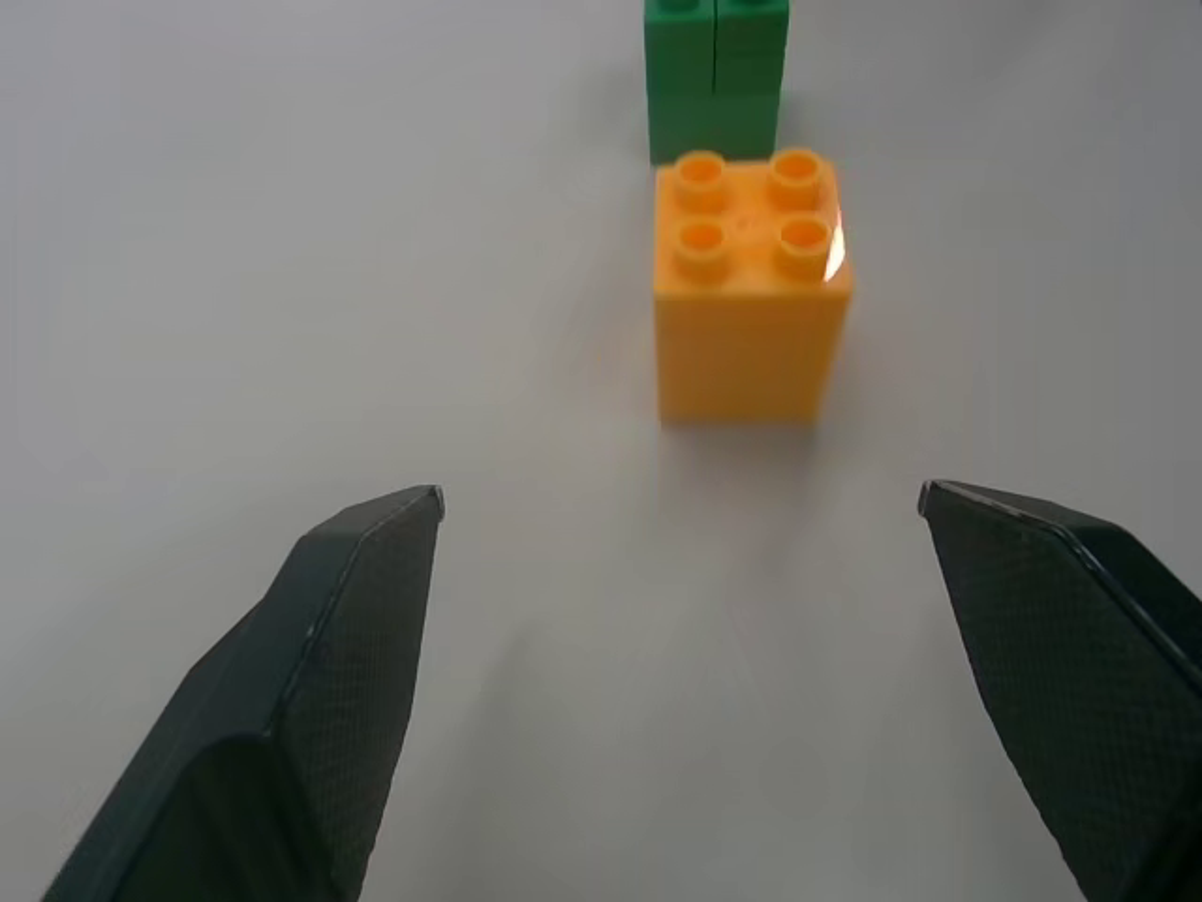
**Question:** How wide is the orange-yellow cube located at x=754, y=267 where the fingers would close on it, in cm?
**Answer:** 3.2 centimeters.

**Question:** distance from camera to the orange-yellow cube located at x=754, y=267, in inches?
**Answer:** 4.9 inches.

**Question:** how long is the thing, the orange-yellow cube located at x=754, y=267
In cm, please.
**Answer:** 4.9 centimeters.

